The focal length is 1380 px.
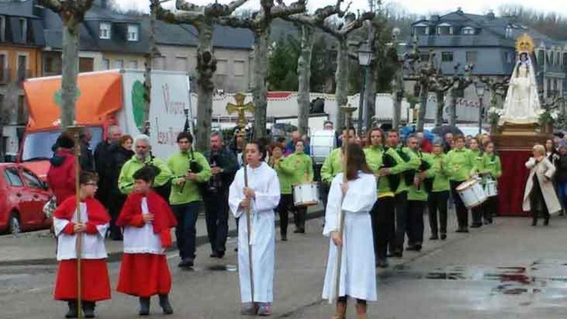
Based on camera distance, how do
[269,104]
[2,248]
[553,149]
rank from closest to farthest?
1. [2,248]
2. [553,149]
3. [269,104]

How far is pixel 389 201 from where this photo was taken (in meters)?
18.1

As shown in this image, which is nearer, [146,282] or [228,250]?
[146,282]

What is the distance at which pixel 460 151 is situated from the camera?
25391mm

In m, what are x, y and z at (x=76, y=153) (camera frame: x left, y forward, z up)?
(2.04, 13.64, 0.06)

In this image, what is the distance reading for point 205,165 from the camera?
18.0 metres

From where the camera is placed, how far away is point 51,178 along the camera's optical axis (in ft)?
63.9

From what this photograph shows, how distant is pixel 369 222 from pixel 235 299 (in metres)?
2.41

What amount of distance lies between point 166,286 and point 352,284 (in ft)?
6.28

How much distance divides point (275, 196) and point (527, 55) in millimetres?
20797

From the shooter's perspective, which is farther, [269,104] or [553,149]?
[269,104]

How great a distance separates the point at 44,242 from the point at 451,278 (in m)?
7.55

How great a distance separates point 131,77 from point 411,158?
41.9 ft

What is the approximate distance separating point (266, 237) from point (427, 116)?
65442 millimetres

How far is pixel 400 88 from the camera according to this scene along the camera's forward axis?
48.1 m

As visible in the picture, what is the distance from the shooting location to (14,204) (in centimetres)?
2591

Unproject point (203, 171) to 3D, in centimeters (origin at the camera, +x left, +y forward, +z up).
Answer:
(104, 1788, -16)

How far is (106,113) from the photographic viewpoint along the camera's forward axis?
29641 millimetres

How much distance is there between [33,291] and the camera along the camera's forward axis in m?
15.7

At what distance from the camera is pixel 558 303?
47.6 ft

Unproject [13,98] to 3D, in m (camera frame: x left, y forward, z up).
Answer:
(15.43, 79.06, 3.47)

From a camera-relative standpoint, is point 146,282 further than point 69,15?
No

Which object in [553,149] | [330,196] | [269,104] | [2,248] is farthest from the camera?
[269,104]
